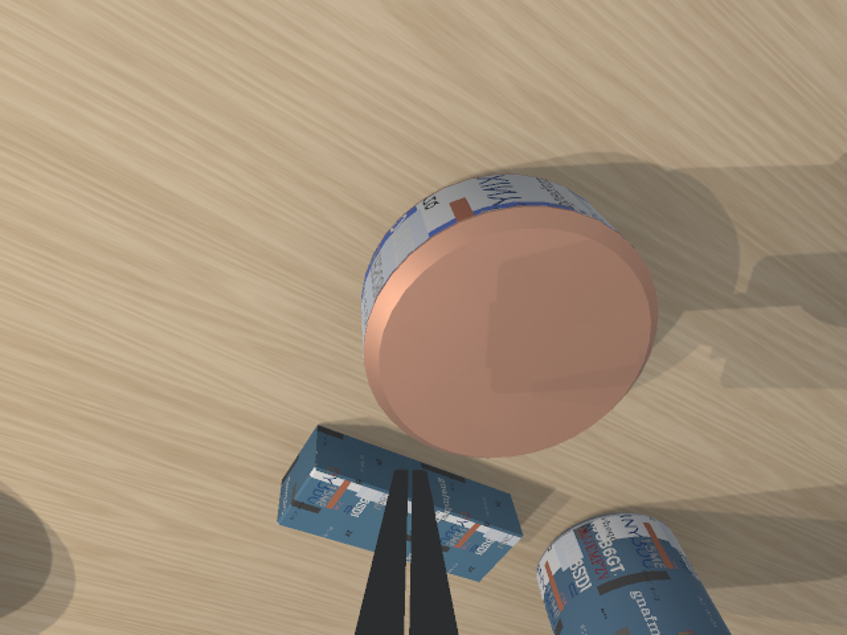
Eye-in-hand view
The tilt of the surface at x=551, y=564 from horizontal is 90°.
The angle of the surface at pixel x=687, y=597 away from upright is 0°.
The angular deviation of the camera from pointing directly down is 32°.
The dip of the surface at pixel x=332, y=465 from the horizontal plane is 89°.
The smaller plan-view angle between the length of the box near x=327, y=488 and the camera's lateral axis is 31°.
